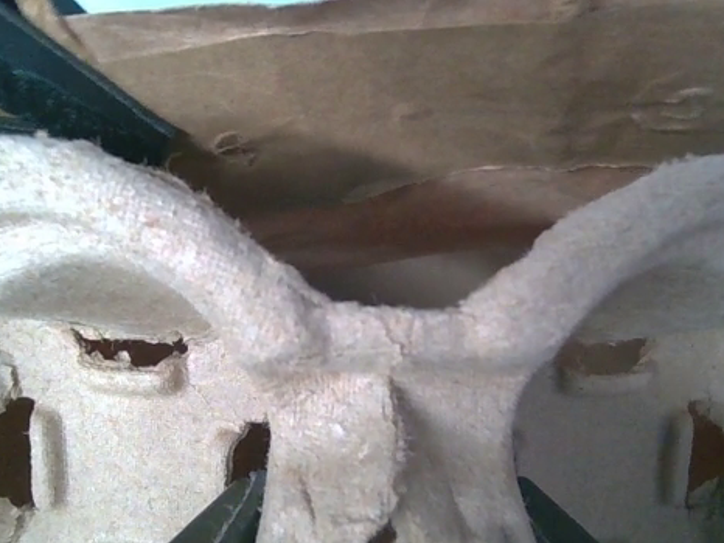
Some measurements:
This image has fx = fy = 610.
[request] Estimate the distance between the camera and point (637, 402). Tell me briefly.
[reply] Maybe 11.4 cm.
[request] Estimate the distance between the camera and point (280, 281). Tell me briefly.
[reply] Maybe 6.5 cm.
[request] Estimate the distance between the camera and point (409, 464). Tell me briefly.
[reply] Maybe 6.5 cm.
